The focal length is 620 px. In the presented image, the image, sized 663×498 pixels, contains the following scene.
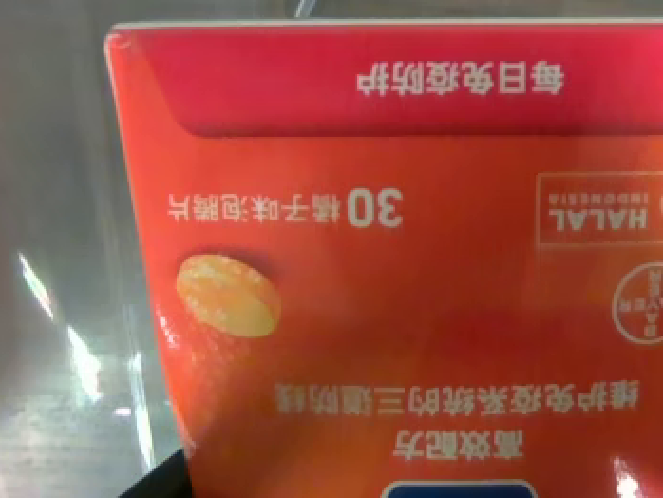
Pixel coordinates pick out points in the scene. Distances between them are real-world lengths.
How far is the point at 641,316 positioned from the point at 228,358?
0.04 m

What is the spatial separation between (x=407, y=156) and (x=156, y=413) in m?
0.17

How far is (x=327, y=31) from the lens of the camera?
6.0 centimetres

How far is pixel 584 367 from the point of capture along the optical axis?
0.209 feet

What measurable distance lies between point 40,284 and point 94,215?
0.03 meters

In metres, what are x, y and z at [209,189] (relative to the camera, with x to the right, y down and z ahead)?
(-0.012, -0.006, 0.065)

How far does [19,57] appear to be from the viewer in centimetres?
17.8

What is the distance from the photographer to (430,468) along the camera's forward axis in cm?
7.0

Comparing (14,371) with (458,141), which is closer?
(458,141)

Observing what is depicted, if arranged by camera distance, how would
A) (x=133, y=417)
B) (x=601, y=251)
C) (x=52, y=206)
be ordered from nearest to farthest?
(x=601, y=251) < (x=52, y=206) < (x=133, y=417)

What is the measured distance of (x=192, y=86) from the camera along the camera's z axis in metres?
0.06

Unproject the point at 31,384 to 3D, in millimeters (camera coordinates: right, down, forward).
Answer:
(-96, 44, 220)

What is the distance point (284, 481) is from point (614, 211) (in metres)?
0.05

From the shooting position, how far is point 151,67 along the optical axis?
0.211 feet

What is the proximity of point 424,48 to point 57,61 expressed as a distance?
145 millimetres

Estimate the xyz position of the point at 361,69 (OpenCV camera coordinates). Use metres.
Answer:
(0.003, -0.018, 0.061)

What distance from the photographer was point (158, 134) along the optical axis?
0.07m

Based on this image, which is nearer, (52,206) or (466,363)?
(466,363)

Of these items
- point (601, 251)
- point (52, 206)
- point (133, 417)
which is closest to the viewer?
point (601, 251)

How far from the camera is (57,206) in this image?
0.630ft

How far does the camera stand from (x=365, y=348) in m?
0.07

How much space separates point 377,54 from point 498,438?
0.04 m

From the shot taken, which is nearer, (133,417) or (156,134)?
(156,134)
